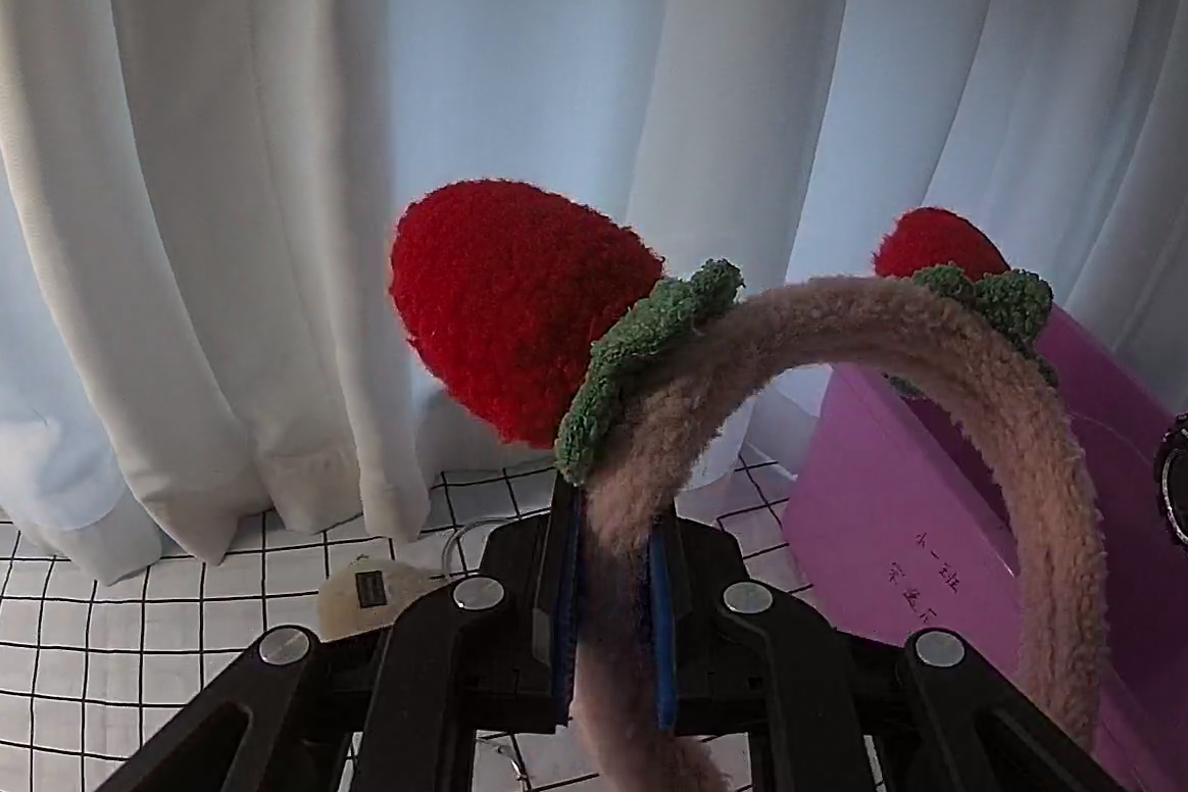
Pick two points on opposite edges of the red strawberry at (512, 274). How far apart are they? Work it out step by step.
Real span ≈ 4.8 cm
Endpoints: (444, 383), (562, 197)
Span in the image = √((562 − 444)² + (383 − 197)²) = 220 px
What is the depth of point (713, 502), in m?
0.429
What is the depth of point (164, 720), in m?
0.249
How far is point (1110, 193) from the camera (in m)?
0.445
